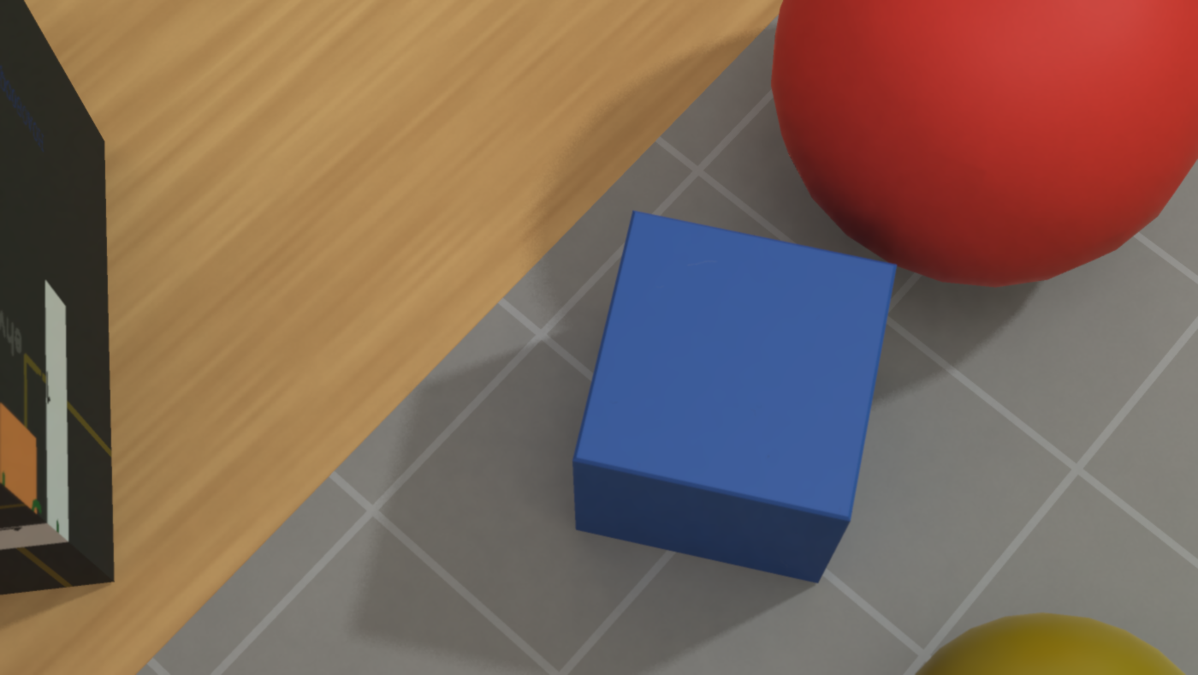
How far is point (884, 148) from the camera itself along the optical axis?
300 millimetres

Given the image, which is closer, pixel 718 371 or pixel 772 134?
pixel 718 371

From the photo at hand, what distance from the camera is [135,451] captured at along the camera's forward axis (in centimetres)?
34.1

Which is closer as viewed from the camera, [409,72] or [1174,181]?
[1174,181]

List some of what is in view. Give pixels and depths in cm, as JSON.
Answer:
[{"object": "block", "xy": [731, 397], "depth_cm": 29.5}]

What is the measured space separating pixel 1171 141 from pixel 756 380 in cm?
8.1

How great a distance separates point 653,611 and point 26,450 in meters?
0.12

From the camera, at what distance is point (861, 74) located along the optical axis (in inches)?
11.78

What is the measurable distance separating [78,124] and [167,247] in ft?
0.10

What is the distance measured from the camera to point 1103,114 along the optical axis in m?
0.29

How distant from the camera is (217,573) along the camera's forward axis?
0.33m

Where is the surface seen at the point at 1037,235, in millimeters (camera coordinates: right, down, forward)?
(75, -17, 304)

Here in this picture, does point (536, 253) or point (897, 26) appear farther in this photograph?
point (536, 253)

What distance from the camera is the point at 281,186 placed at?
0.36m

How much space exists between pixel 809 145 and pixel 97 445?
14.2 cm

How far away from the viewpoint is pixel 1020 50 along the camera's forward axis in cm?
28.9

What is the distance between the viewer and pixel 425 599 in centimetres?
33.0

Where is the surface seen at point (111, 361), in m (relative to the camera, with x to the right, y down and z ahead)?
(-0.095, 0.005, 0.347)
